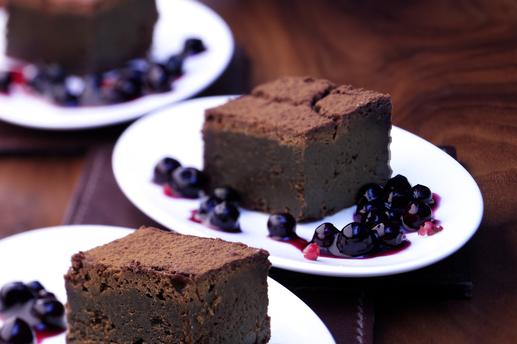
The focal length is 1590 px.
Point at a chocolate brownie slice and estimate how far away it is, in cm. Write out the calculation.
Location: (166, 309)
Opposite edges: (69, 315), (266, 302)
Span in pixels = sqrt((266 - 69)**2 + (315 - 302)**2) = 197 px
True span ~ 6.9 cm
Distance = focal length * true span / span in pixels = 1590 * 6.9 / 197 = 55.7 cm
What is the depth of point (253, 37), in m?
0.839
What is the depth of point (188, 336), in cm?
54.5
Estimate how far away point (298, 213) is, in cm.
62.7
